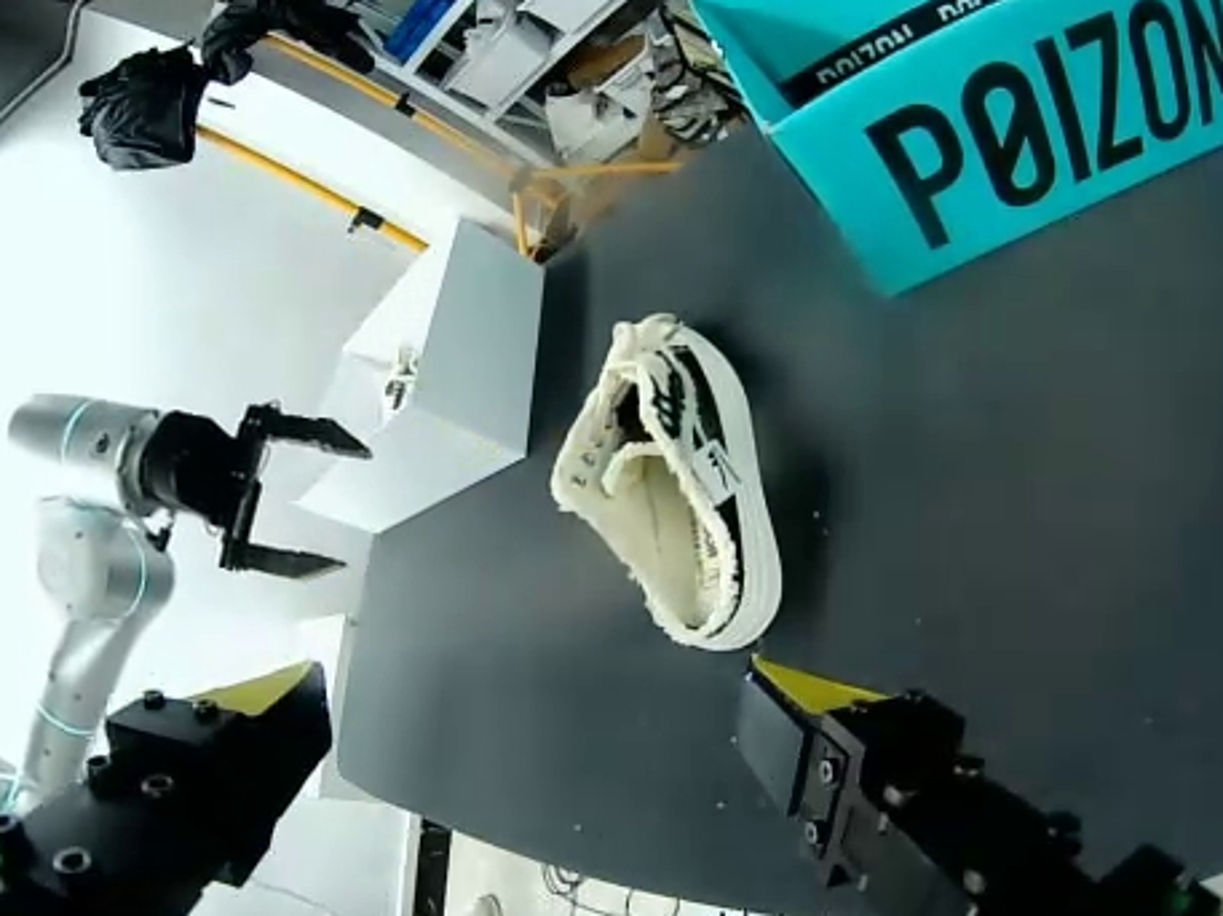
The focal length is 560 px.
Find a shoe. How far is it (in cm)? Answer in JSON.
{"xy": [686, 445], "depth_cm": 31.4}
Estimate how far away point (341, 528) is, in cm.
172.1
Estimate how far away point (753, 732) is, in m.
0.096
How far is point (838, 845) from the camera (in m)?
0.061
